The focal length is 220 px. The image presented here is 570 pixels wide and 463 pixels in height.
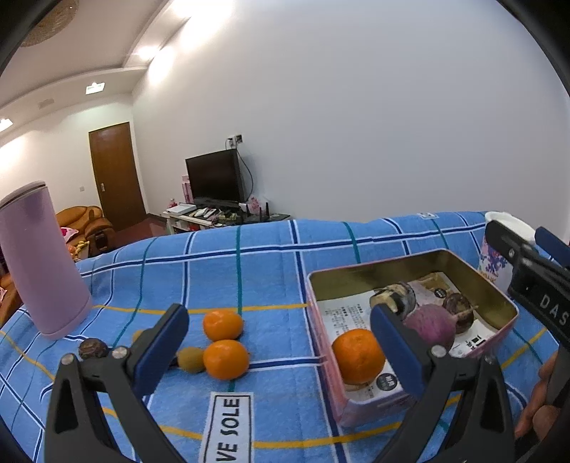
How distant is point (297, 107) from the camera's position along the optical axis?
4.033 feet

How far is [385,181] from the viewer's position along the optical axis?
1082mm

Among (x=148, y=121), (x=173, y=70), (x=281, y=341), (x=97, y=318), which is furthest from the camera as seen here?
(x=148, y=121)

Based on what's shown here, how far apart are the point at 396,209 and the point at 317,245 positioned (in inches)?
41.20

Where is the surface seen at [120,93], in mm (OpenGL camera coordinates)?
(-3147, 2989, -2682)

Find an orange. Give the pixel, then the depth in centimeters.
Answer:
(358, 356), 13.7 centimeters

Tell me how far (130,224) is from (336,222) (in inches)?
177.84

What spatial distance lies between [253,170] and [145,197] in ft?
10.579

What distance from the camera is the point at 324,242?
287mm

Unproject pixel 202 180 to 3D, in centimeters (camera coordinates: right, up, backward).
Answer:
(-73.3, 60.9, -193.7)

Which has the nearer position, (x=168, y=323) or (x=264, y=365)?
(x=168, y=323)

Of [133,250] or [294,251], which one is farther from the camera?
[133,250]

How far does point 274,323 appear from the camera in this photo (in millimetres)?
228

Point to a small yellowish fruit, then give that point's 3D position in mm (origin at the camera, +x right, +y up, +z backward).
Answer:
(191, 360), at (-80, -106, -167)

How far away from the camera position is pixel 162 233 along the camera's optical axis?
3.023 metres

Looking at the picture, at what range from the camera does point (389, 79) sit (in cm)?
80.7

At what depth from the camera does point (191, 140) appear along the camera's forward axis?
207.1cm

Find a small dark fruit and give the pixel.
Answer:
(93, 348)

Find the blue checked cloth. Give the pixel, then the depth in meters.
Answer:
(267, 256), 0.285 meters

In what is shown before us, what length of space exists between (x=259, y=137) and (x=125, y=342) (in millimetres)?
1613

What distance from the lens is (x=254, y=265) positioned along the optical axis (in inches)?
11.08
